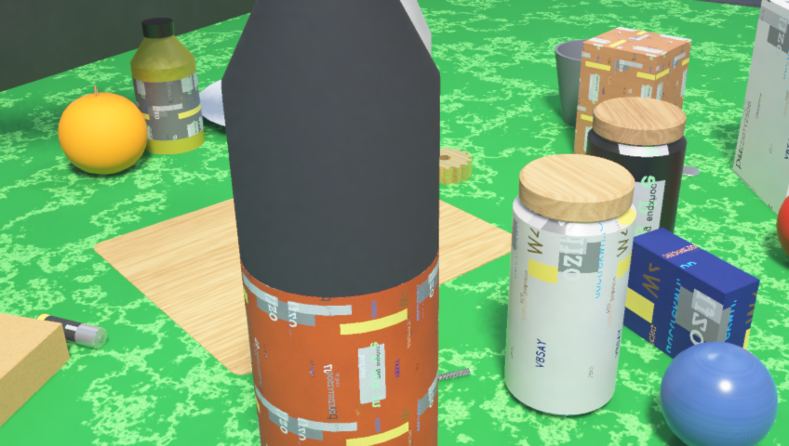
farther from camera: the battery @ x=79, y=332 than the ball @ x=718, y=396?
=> yep
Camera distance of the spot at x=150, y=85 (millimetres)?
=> 859 mm
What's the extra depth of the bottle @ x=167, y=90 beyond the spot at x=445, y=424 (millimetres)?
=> 344 mm
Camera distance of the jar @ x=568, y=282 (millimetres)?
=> 474 mm
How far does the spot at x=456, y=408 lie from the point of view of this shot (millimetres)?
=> 530 mm
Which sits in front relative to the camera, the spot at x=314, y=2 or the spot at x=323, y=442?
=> the spot at x=314, y=2
